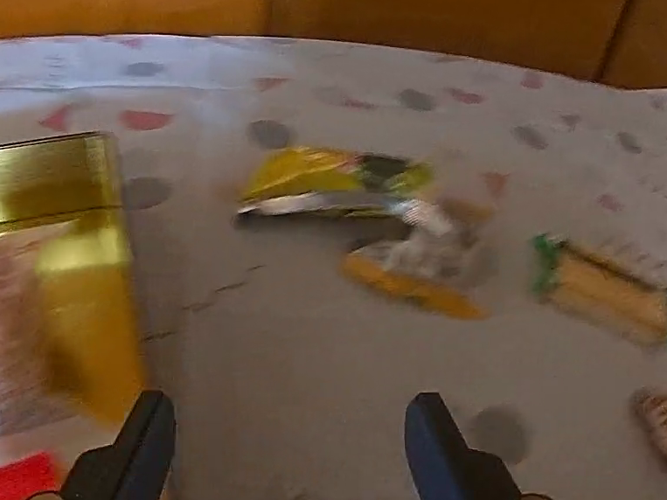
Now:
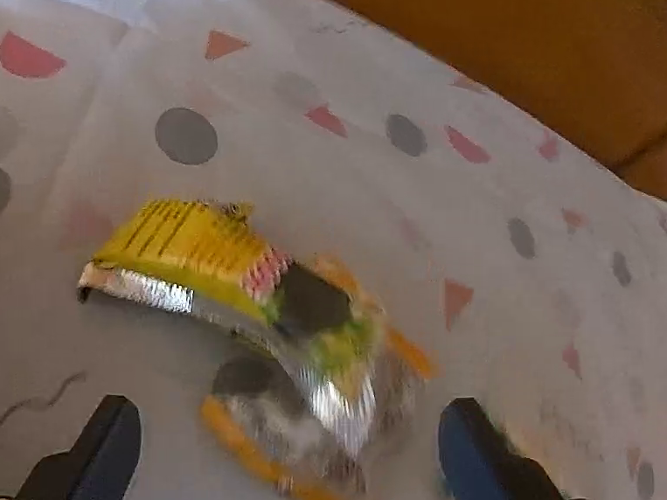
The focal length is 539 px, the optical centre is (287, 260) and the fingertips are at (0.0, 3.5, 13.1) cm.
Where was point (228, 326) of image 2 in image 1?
[342, 203]
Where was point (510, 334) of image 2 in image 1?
[548, 196]
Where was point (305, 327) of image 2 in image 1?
[385, 176]
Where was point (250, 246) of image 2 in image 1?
[336, 153]
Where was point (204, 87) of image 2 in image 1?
[269, 107]
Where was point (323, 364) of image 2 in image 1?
[403, 190]
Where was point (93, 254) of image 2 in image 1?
[242, 197]
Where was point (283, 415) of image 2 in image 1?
[397, 241]
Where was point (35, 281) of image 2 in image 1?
[207, 226]
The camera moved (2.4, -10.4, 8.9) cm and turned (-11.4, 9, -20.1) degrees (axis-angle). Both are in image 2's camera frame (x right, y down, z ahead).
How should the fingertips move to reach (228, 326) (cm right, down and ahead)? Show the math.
Match in image 1: (342, 203)
Lens distortion: small
Without the rotation = (342, 203) rotated by (11.4, -9, 20.1) degrees = (295, 102)
Parallax in y = 102 − 326 = -224 px
Pixels from centre = 102 − 260 = -158 px
Depth = (focal length × move down − pixels from centre × move ahead) ÷ parallax = (539 × (-10.4) − (-158) × 8.9) ÷ (-224) = (-5605.6 − (-1406.2)) ÷ (-224) = -4199.4 ÷ (-224) = 18.7 cm
Right of the camera = (x − centre x) × depth ÷ focal length = (228 − 287) × 18.7 ÷ 539 = -2.0 cm
Down from the camera = (y − centre y) × depth ÷ focal length = (326 − 260) × 18.7 ÷ 539 = 2.3 cm
From the fingertips = (right, down, depth) − fingertips = (-2.0, 2.3, 18.7) − (0.0, 3.5, 13.1) = (-2.0, -1.2, 5.6) cm
Would closing now pinch that exact spot? no
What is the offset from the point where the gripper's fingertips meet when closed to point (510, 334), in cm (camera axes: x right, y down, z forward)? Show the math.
Match in image 1: (548, 196)
Lens distortion: large, but it has little effect on this depth
Without the rotation = (548, 196) rotated by (11.4, -9, 20.1) degrees = (481, 171)
Parallax in y = 171 − 334 = -163 px
Pixels from centre = 171 − 260 = -89 px
Depth = (focal length × move down − pixels from centre × move ahead) ÷ parallax = (539 × (-10.4) − (-89) × 8.9) ÷ (-163) = (-5605.6 − (-792.1)) ÷ (-163) = -4813.5 ÷ (-163) = 29.5 cm
Right of the camera ≈ 13.1 cm
Down from the camera ≈ 4.3 cm
From the fingertips = (right, down, depth) − fingertips = (13.1, 4.3, 29.5) − (0.0, 3.5, 13.1) = (13.1, 0.8, 16.4) cm
Would closing now pinch that exact spot? no
